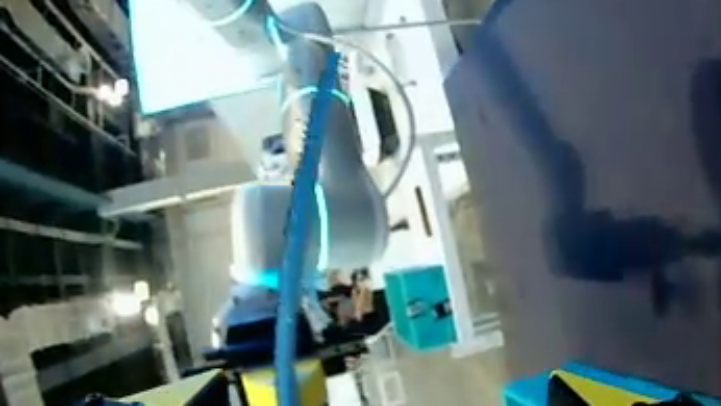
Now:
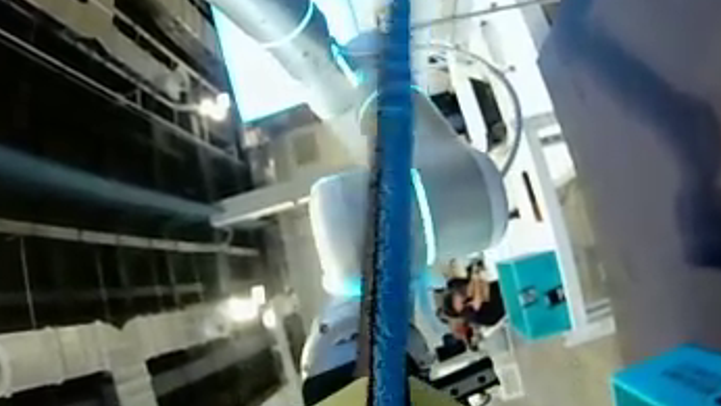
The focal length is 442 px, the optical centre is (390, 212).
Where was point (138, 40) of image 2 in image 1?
[47, 15]
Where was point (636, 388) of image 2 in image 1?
[528, 400]
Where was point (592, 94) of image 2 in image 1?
[495, 121]
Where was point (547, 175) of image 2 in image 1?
[439, 191]
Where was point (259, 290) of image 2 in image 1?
[142, 285]
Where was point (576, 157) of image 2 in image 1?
[472, 176]
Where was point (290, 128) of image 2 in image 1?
[183, 121]
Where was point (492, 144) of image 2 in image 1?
[384, 156]
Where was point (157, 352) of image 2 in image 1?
[41, 345]
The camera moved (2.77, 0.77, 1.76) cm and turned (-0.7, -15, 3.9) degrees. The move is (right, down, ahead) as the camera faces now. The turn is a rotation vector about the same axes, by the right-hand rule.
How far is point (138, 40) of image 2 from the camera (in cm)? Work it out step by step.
Match in image 1: (47, 15)
Lens distortion: too large to triangulate
Depth by eye: about 526.0 cm
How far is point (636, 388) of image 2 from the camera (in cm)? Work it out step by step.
Match in image 1: (528, 400)
Lens distortion: too large to triangulate
Depth by eye: about 48.6 cm
